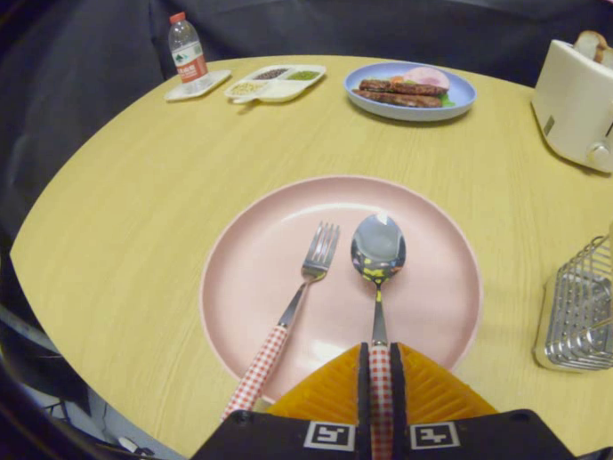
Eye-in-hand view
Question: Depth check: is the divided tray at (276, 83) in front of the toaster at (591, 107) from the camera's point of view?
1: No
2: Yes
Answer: 1

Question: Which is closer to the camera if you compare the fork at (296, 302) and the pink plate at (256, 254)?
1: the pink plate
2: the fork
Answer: 2

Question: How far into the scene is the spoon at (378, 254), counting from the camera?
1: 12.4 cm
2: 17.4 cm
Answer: 2

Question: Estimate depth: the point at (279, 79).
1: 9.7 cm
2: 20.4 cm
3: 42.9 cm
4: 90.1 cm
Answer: 3

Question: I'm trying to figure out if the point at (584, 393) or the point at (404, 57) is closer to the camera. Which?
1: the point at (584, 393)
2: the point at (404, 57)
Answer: 1

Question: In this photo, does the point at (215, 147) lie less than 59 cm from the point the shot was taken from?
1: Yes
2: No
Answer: 1

